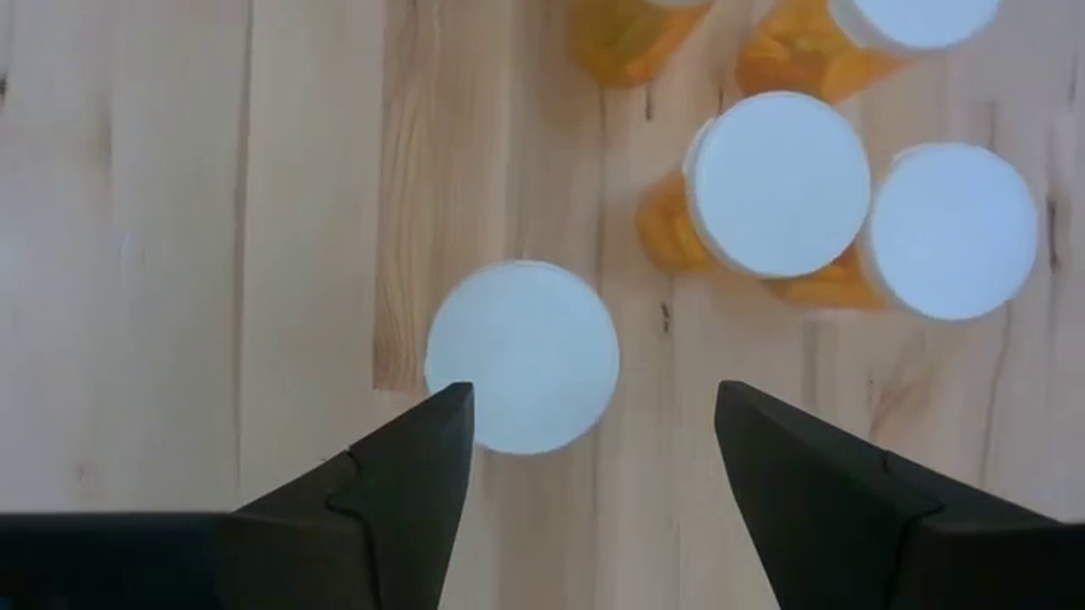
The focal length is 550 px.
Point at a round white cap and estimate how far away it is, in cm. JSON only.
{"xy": [951, 239], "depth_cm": 13.7}
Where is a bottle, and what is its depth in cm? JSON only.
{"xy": [826, 44], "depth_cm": 15.3}
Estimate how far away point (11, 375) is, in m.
0.18
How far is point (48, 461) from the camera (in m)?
0.18
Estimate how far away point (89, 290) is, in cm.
17.9
